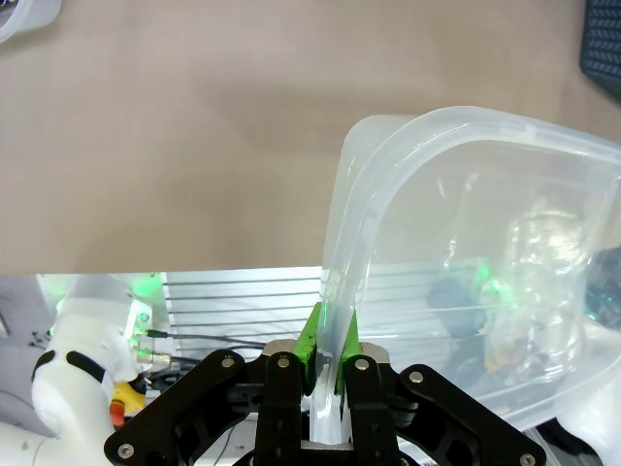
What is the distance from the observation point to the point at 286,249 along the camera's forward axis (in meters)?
0.398

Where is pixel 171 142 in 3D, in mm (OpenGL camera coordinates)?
(-136, 94, -317)

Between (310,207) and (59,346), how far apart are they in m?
0.377

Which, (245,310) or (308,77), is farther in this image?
(245,310)

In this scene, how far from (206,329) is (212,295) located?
0.076 meters

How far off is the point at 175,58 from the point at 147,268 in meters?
0.229

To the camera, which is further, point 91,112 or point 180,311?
point 180,311

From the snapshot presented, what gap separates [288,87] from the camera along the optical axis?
317 millimetres

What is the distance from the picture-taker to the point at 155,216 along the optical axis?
348 mm

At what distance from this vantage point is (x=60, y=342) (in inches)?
14.81

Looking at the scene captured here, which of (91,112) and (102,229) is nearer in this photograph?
(91,112)

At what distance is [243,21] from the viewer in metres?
0.278

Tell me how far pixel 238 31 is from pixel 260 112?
3.24 inches

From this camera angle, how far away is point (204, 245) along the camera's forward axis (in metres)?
0.374

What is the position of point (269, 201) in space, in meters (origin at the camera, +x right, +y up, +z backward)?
(-0.043, 0.039, -0.367)

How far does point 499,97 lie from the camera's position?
14.10 inches

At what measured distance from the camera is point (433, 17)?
304 mm
